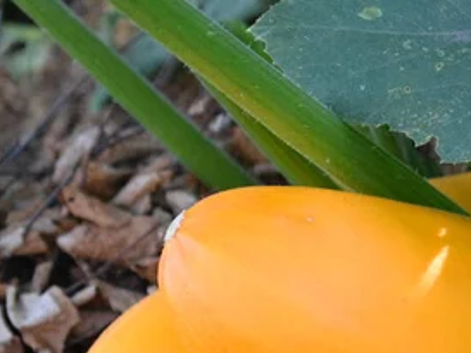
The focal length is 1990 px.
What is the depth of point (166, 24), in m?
0.905
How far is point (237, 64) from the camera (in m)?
0.919
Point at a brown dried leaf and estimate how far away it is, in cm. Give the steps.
Location: (113, 241)
Endpoints: (59, 245), (157, 238)
Apparent span = √((157 - 59)² + (245 - 238)²) = 98 px
Actual span ≈ 5.9 cm
Depth = focal length × actual span / apparent span = 1990 × 5.9 / 98 = 119.8 cm
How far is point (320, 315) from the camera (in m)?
0.880
